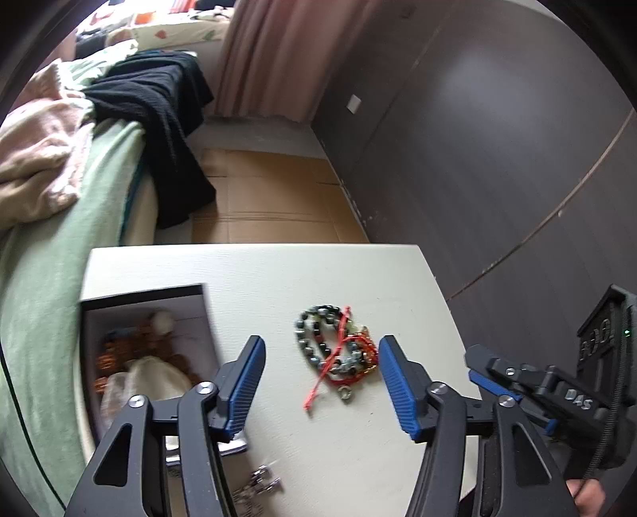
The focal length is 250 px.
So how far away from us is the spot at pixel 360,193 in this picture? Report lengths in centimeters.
103.4
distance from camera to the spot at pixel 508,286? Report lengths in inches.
19.1
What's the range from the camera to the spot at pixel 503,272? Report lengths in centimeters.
49.8
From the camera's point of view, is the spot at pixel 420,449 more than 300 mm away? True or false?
False.
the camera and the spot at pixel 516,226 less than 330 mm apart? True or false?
False.
